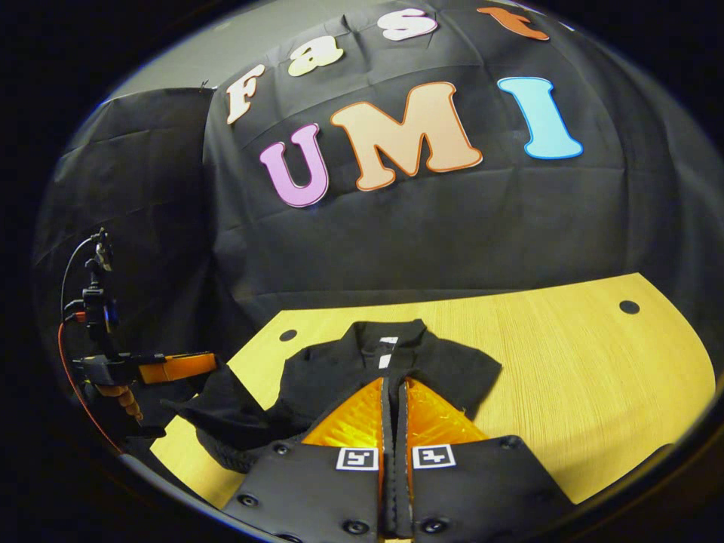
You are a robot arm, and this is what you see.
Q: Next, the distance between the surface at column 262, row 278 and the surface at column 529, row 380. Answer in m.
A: Around 1.063 metres.
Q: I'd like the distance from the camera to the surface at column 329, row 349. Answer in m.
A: Around 0.510 metres.
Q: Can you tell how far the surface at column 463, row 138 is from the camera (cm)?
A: Around 51.0 centimetres.
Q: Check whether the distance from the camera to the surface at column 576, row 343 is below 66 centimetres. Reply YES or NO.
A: YES.
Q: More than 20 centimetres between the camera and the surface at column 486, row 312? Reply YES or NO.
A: YES.
